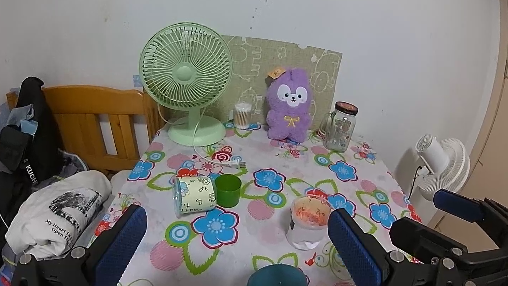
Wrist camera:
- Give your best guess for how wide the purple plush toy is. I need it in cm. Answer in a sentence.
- I'd say 12 cm.
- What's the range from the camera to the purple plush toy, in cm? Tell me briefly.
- 61 cm, roughly.
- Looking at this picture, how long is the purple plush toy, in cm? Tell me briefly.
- 21 cm, roughly.
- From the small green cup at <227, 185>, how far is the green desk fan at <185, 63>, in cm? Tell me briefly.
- Looks like 27 cm.
